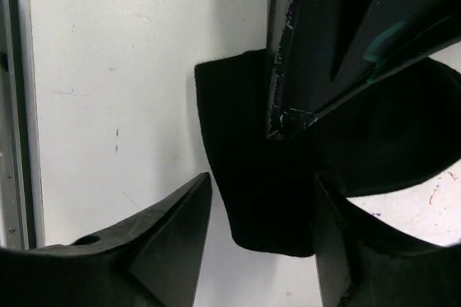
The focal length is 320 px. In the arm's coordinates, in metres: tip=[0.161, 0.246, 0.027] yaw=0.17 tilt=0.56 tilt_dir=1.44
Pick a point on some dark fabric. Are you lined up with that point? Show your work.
Dark fabric: pixel (410, 125)
Spot straight below the gripper: (256, 173)
Error right in the picture ≈ 0.084 m
Error up in the picture ≈ 0.017 m
Picture right, in the arm's axes = (cos(yaw), sin(yaw)) = (cos(0.17), sin(0.17)) = (0.986, 0.169)
Picture up, in the arm's axes = (-sin(yaw), cos(yaw)) = (-0.169, 0.986)
Move = error right * picture right + error up * picture up = 0.084 * (0.986, 0.169) + 0.017 * (-0.169, 0.986) = (0.080, 0.031) m
New position = tip + move = (0.161, 0.246) + (0.080, 0.031) = (0.241, 0.277) m
Length of the move = sqrt(0.080^2 + 0.031^2) = 0.086 m
Lined up (within 0.02 m)? 0.086 >= 0.02, so no
